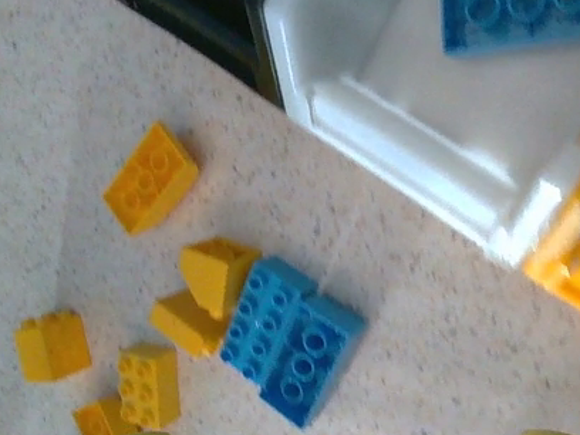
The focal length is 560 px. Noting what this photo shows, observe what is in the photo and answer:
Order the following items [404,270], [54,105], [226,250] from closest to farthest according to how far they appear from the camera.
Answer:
[404,270] → [226,250] → [54,105]

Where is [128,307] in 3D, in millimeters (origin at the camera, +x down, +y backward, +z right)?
(60, -375, -106)

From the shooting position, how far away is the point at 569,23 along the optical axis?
0.655 ft

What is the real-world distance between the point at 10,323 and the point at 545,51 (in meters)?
0.420

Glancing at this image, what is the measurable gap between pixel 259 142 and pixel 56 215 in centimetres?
17.8

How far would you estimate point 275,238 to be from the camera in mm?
306

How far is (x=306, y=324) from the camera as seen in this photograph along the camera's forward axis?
28.0cm

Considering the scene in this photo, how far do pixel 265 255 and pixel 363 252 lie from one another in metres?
0.060

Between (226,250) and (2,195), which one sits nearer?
(226,250)

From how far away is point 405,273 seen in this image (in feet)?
0.881

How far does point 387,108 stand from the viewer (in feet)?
0.770

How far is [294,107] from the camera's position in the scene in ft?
0.795

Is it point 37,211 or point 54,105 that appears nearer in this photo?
point 54,105

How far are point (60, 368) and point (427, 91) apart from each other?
29.9 centimetres

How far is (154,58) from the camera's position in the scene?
33.5 cm

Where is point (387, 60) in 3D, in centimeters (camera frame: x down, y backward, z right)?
(-7.2, -25.6, 4.5)

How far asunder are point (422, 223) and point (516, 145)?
56mm

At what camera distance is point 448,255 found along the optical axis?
0.256 metres

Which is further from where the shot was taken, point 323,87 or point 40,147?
point 40,147

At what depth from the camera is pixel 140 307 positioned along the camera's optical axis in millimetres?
369

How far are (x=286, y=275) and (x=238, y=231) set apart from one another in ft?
0.151

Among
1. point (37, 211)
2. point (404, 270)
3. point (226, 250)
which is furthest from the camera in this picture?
point (37, 211)

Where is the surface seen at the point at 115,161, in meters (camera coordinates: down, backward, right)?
(-0.035, -0.362, -0.109)
